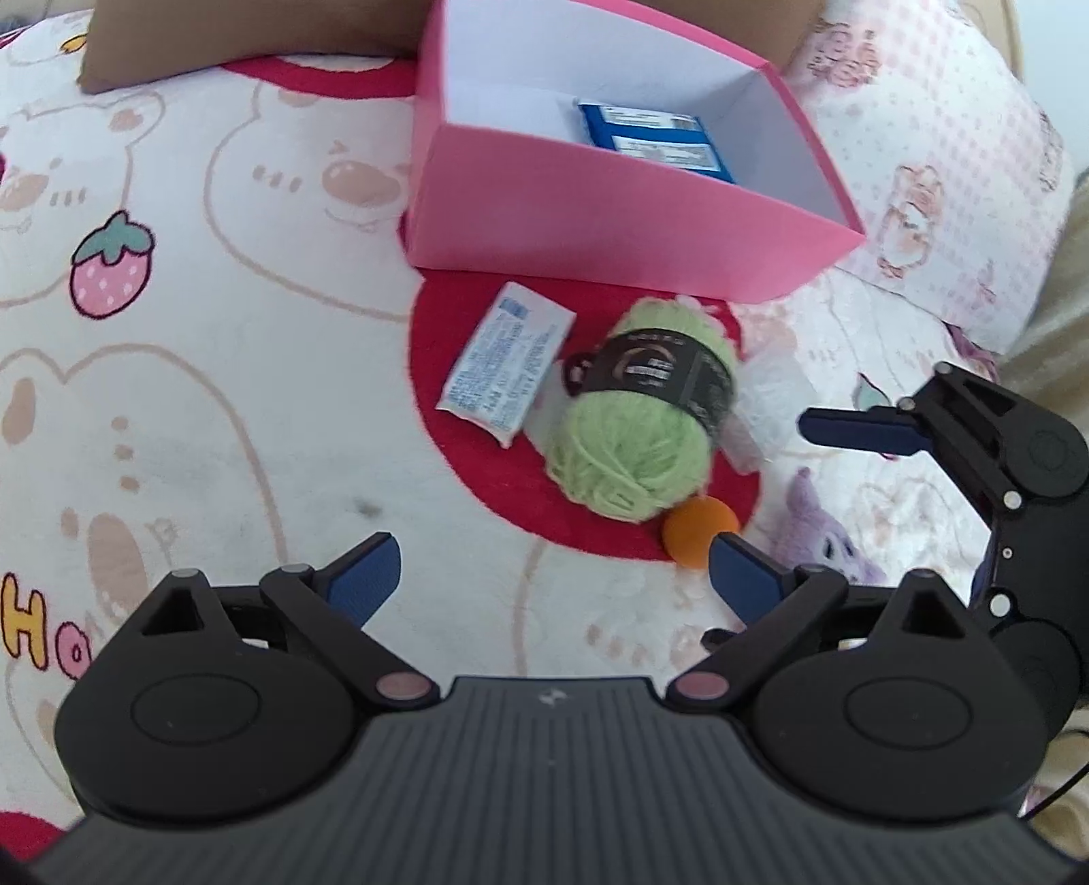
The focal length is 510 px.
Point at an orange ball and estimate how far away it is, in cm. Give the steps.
Location: (693, 535)
Opposite edges: (670, 558), (721, 501)
Size in pixels = sqrt((721 - 670)^2 + (558 - 501)^2) = 76 px
True size: about 4.0 cm
Depth = focal length * true size / size in pixels = 510 * 4.0 / 76 = 26.8 cm
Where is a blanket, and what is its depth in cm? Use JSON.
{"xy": [225, 423], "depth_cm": 19.9}
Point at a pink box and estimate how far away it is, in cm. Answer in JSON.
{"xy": [599, 218], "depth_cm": 24.3}
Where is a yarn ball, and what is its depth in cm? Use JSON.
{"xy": [629, 436], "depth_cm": 21.0}
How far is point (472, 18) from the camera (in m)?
0.277
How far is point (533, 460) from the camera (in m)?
0.252
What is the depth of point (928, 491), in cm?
37.2
